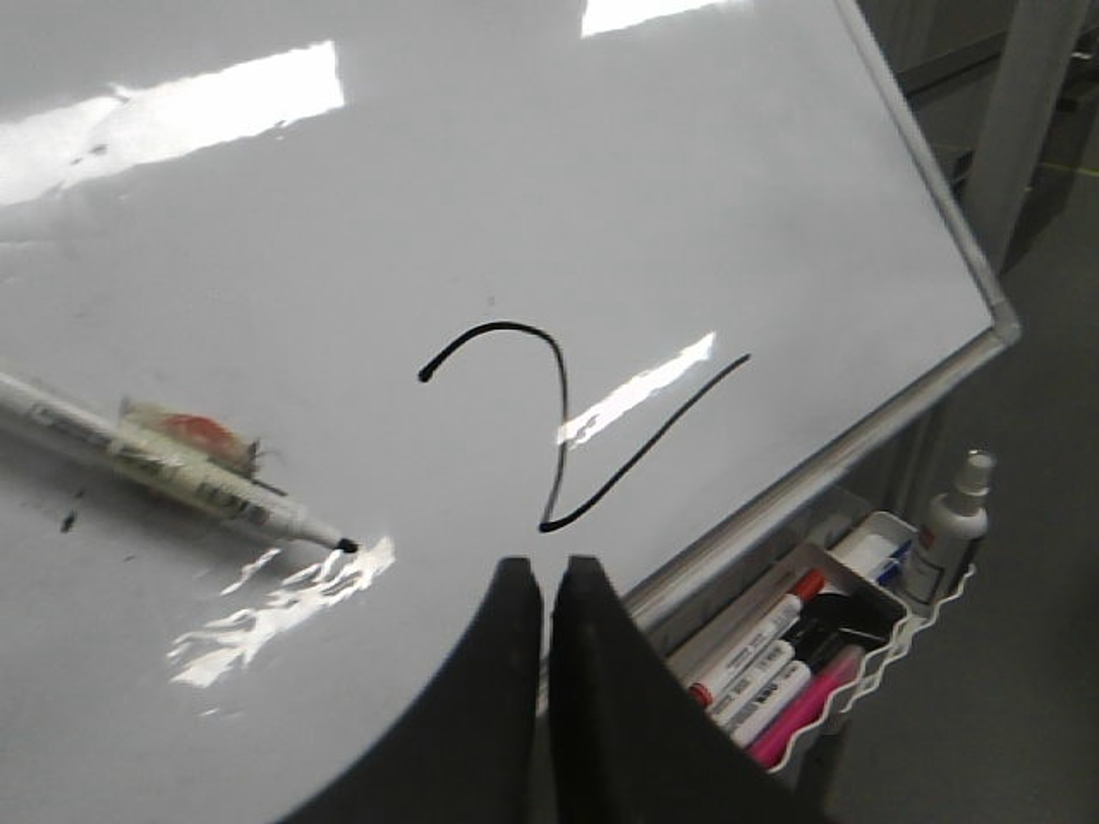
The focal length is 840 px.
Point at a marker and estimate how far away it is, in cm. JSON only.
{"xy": [165, 464], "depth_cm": 27.0}
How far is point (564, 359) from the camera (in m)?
0.382
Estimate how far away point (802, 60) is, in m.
0.536
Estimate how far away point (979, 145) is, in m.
0.590
